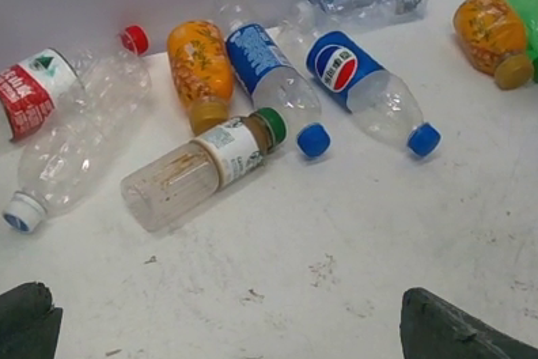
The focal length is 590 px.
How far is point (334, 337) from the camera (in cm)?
48.3
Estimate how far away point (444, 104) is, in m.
0.67
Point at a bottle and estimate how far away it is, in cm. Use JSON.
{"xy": [213, 161], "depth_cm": 53.6}
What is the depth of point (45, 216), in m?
0.54
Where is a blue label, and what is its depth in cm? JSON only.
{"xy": [338, 60], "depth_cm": 62.7}
